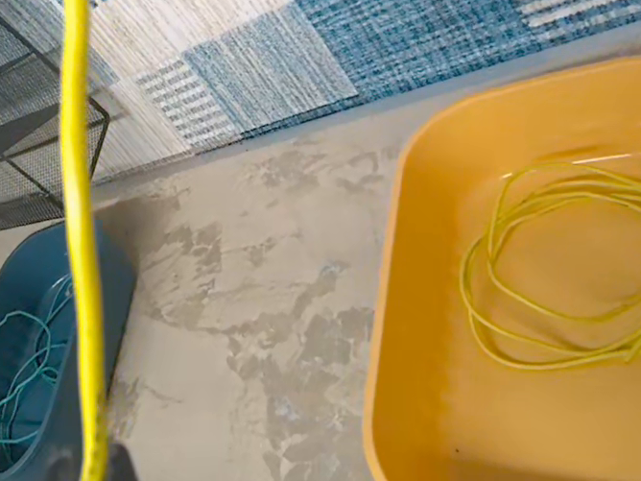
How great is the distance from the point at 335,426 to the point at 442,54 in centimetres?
29.9

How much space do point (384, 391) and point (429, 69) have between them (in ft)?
1.001

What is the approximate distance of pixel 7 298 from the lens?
651 mm

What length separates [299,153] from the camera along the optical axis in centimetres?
61.8

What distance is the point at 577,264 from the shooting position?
0.448 meters

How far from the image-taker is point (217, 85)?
65.1cm

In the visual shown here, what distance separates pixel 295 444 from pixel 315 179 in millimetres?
210

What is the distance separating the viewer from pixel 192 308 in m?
0.583

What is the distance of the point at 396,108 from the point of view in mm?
588

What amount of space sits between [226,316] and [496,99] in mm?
251

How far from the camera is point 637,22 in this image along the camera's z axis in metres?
0.544

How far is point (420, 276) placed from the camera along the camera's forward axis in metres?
0.445

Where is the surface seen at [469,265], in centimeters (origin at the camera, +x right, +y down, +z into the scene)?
(8.4, 1.0, 47.2)

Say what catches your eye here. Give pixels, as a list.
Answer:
- cable [76, 109]

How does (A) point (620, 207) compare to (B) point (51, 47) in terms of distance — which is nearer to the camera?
(A) point (620, 207)

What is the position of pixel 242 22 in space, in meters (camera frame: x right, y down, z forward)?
(-0.067, -0.185, 0.587)

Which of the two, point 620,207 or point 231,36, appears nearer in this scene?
point 620,207

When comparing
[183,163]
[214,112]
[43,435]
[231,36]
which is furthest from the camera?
[183,163]
